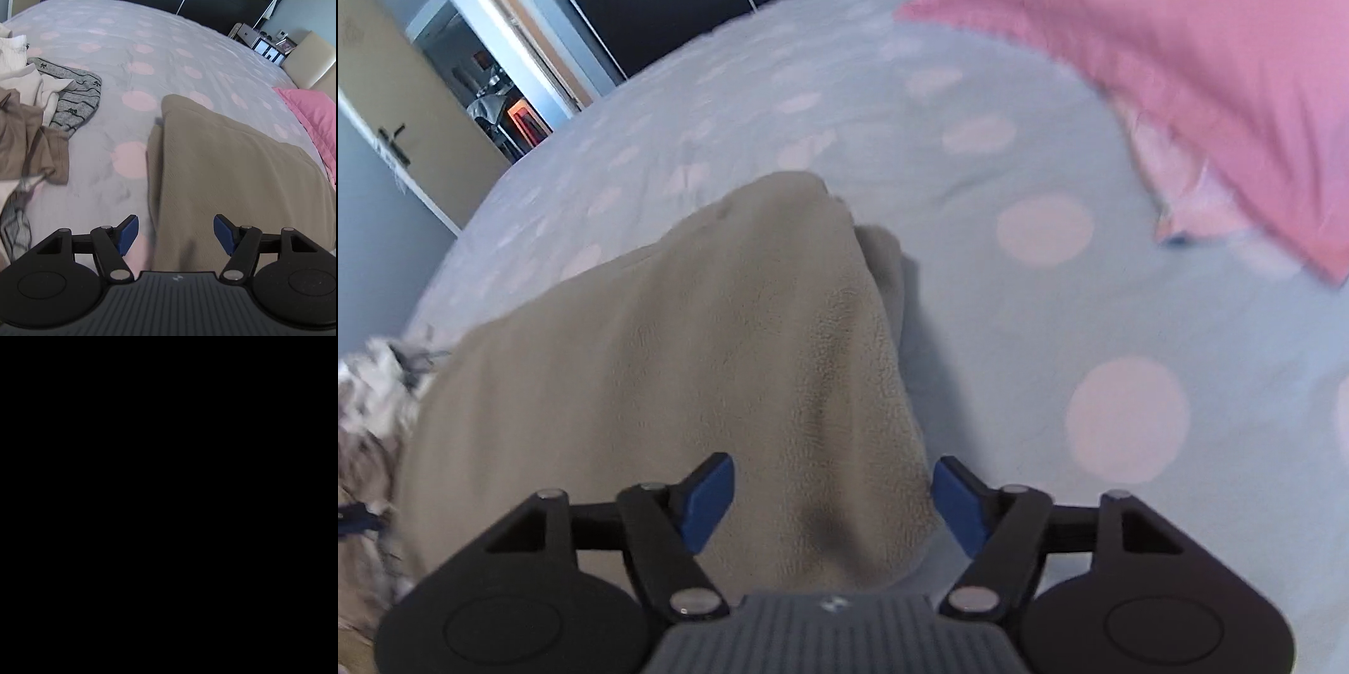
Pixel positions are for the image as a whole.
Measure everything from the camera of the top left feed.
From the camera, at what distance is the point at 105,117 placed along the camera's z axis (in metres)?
0.330

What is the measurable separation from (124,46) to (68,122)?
0.396 metres

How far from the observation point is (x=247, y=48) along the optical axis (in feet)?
3.952

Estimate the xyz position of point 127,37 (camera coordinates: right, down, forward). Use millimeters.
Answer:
(-150, -466, 565)

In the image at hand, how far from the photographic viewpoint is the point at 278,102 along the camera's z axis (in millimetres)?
774

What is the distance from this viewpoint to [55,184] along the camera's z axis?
23.5 centimetres

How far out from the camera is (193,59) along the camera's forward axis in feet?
2.098

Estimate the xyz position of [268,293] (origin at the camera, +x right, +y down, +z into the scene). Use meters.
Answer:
(0.031, 0.039, 0.045)

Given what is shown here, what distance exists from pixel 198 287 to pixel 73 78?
42.0 cm

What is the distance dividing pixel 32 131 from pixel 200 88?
45.8cm

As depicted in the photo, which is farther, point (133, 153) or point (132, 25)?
point (132, 25)

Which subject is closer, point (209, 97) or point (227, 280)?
point (227, 280)

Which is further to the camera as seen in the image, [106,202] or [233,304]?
[106,202]

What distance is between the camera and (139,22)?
70.3 centimetres

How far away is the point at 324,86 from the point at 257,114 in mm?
1018

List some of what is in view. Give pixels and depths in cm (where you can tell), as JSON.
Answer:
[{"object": "pink pillow", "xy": [331, 134], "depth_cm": 64.4}, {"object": "bed", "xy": [124, 52], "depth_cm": 49.6}, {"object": "headboard", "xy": [331, 70]}, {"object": "beige fleece garment", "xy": [240, 165]}]

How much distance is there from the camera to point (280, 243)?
0.259ft

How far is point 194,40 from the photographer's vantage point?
796 millimetres
